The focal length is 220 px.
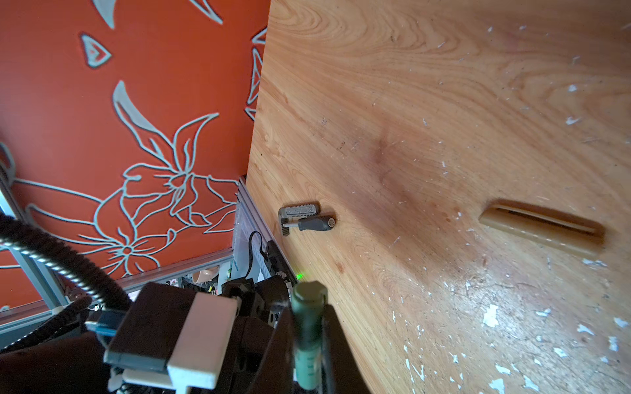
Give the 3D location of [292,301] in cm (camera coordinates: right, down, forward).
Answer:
(-0.7, 4.2, 9.0)

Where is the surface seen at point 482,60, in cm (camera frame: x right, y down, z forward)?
(13.0, -9.1, 16.5)

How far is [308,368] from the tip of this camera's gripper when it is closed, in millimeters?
22

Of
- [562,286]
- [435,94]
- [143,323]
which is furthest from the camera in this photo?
[435,94]

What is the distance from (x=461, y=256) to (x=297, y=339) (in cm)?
17.1

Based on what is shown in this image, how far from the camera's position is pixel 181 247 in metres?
0.657

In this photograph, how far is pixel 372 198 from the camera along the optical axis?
261mm

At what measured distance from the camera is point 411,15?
202mm

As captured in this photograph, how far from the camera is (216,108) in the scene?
48.8 centimetres

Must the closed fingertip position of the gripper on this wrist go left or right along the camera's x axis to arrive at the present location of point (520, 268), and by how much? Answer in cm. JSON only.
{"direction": "right", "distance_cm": 15.6}

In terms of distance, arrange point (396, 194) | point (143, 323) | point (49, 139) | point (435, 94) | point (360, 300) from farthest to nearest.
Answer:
point (49, 139), point (360, 300), point (396, 194), point (435, 94), point (143, 323)

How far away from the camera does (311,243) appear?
0.374 metres

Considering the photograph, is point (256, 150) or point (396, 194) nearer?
point (396, 194)

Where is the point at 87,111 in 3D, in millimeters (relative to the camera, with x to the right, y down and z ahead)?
(-379, -127, 377)

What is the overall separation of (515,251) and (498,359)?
0.289 feet

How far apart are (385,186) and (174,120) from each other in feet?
1.448

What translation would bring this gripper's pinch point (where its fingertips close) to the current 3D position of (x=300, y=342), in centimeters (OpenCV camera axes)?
(-0.2, 0.8, -0.4)

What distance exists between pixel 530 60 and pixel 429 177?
9.7cm

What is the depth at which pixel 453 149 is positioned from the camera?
18.7 centimetres

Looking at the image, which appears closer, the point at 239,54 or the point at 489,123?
the point at 489,123

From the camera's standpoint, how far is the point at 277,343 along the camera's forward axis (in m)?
0.071

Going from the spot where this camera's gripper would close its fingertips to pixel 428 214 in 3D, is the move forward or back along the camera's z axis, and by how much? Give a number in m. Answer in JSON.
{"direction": "forward", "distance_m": 0.117}

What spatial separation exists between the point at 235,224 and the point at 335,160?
19.98 inches

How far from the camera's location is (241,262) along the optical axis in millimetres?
704

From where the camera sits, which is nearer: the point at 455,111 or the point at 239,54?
the point at 455,111

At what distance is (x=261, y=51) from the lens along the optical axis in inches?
18.59

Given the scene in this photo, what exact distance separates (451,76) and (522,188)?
0.097 metres
